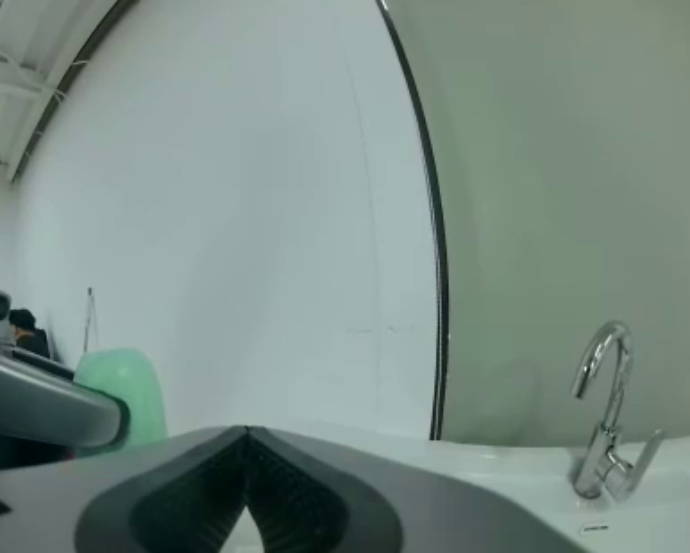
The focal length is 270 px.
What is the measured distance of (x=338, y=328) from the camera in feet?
1.605

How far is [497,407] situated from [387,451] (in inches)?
12.30

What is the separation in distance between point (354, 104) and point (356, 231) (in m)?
0.245

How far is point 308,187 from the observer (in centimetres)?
51.2

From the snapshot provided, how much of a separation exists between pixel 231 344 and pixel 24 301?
2750 mm

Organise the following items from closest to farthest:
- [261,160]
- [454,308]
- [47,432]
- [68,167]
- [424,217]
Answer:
[47,432] < [424,217] < [261,160] < [454,308] < [68,167]

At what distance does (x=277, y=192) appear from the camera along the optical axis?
1.743 ft

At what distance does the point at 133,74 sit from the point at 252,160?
87.0 cm

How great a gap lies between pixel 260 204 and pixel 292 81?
287 millimetres

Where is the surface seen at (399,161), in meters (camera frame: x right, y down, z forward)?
(0.098, -0.192, 0.464)

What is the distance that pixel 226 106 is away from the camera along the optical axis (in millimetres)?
581

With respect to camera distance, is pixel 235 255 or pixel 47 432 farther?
pixel 235 255

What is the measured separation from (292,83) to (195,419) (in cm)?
87.2

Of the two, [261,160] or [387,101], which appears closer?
[387,101]

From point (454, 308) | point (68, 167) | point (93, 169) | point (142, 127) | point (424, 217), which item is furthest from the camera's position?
point (68, 167)

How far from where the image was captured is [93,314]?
0.791 meters

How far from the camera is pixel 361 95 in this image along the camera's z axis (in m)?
0.483

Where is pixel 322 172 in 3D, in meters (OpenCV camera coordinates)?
(-0.035, -0.195, 0.504)

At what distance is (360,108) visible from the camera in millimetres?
484

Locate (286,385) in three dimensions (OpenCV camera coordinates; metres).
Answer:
(-0.110, 0.222, 0.516)

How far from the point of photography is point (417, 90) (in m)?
0.616

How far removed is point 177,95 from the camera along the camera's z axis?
0.644 meters
